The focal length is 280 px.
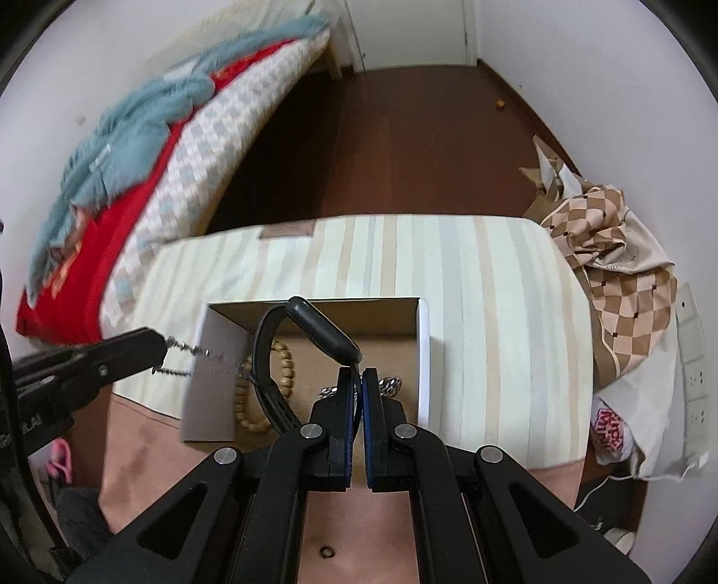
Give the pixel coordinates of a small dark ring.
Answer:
[326,550]

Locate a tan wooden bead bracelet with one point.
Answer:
(251, 404)

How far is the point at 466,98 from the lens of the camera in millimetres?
1127

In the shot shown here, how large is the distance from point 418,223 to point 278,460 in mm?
264

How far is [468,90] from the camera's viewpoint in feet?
3.82

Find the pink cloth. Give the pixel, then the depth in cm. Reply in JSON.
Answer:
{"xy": [148, 454], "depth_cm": 23.1}

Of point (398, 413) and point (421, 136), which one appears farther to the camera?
point (421, 136)

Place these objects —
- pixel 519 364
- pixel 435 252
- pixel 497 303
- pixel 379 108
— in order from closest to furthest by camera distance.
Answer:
1. pixel 519 364
2. pixel 497 303
3. pixel 435 252
4. pixel 379 108

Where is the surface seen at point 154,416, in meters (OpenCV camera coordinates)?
(-0.248, 0.135, 0.250)

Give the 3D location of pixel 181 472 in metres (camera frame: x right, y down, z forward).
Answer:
(-0.194, 0.185, 0.218)

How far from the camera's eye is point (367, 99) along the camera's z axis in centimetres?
126.8

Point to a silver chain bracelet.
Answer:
(197, 360)

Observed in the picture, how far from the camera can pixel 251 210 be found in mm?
1022

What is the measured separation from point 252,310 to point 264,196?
0.99m

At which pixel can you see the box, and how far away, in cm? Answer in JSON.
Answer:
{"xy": [424, 360], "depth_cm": 15.5}

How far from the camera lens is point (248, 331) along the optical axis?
0.26 meters

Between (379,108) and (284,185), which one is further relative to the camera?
(379,108)

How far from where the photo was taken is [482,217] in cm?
26.6

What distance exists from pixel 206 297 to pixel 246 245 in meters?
0.08

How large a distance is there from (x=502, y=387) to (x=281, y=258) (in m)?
0.26

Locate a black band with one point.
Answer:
(314, 328)

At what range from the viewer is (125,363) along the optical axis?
9.4cm

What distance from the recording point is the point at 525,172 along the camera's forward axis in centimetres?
60.6
